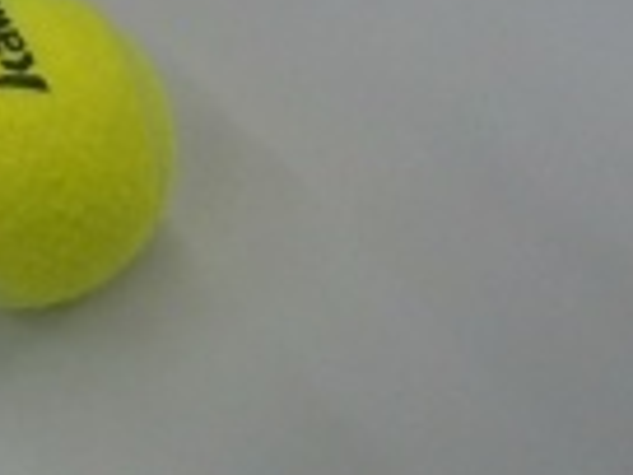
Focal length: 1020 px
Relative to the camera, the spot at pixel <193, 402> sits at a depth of 22.1cm.
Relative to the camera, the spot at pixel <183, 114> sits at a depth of 26.9cm.
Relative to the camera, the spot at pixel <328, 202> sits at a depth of 25.6cm.
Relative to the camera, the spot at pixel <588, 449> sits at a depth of 22.3cm.
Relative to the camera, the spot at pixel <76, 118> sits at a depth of 19.1cm.
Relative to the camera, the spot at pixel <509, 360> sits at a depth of 23.4cm.
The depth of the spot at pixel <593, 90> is 28.5cm.
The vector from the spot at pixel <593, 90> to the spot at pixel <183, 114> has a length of 11.0cm.
